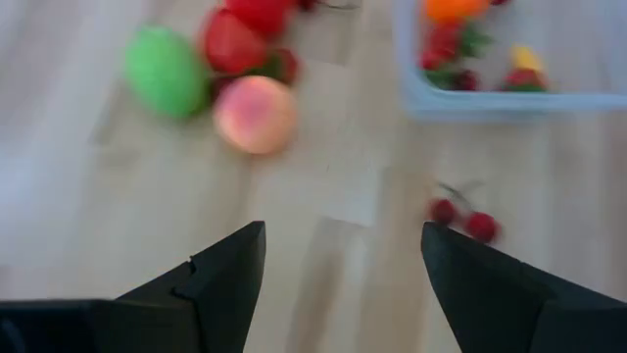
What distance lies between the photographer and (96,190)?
22.9 cm

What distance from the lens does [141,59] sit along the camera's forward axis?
21.2 cm

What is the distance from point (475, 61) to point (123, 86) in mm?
297

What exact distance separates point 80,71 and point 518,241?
0.37m

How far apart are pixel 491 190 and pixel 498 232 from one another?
0.04 metres

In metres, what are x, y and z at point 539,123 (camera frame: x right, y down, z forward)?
(0.189, -0.048, 0.266)

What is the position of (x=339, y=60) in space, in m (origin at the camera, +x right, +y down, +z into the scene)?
(0.020, -0.102, 0.270)

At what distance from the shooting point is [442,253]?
9.2 cm

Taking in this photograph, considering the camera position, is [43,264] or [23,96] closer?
[43,264]

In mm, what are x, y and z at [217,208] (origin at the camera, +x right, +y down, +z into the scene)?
(-72, 21, 231)

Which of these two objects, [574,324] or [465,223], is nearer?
[574,324]

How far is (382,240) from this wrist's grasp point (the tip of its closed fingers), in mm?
131

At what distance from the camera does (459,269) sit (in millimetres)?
83

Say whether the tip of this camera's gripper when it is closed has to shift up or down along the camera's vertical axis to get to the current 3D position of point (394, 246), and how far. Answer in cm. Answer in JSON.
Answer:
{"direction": "down", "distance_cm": 3.0}

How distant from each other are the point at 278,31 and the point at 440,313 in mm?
251

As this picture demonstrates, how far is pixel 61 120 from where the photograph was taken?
240 millimetres

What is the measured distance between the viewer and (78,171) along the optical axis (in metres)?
0.23

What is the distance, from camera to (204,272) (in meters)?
0.07

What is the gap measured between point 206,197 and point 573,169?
0.29 meters

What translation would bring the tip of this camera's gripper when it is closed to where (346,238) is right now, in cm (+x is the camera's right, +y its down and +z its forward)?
(1.2, 2.4, 12.2)

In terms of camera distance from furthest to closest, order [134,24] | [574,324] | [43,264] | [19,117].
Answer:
[134,24] > [19,117] > [43,264] > [574,324]

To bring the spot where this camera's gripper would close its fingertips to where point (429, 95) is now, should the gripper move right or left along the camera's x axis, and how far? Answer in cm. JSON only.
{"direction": "right", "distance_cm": 6.0}

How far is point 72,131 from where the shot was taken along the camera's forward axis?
0.24m

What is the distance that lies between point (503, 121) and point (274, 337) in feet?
0.81

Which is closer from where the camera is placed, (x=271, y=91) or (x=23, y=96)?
(x=271, y=91)

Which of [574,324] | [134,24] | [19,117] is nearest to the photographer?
[574,324]

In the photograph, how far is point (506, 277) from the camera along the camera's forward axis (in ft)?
0.22
